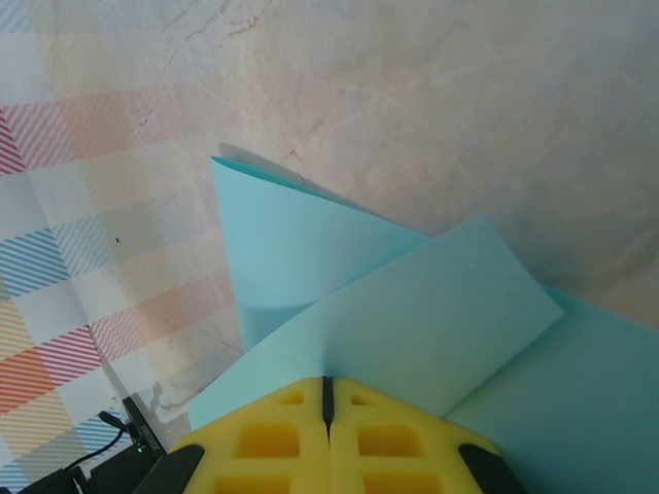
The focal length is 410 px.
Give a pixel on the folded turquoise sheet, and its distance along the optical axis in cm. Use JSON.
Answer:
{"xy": [412, 310], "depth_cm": 6.5}

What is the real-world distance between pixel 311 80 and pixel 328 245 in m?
0.029

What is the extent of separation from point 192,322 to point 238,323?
52 mm

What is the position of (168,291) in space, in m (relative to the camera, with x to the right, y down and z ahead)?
(-0.071, 0.020, 0.183)

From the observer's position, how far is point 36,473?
664 millimetres

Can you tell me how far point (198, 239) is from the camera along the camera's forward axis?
0.131m

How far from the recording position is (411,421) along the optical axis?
7.0cm

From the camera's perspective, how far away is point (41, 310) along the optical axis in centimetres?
61.9

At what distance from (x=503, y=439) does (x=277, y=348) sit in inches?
2.21

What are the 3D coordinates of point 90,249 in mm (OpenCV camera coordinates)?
(-191, 1, 328)

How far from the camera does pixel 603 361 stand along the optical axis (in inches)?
1.79

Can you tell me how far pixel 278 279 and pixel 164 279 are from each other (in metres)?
0.105

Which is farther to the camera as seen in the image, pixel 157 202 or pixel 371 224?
pixel 157 202

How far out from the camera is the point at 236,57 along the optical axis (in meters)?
0.079

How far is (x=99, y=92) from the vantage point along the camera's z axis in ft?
0.512

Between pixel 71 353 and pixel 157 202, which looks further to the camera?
pixel 71 353

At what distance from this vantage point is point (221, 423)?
0.230 feet

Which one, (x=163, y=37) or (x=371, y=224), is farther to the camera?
(x=163, y=37)
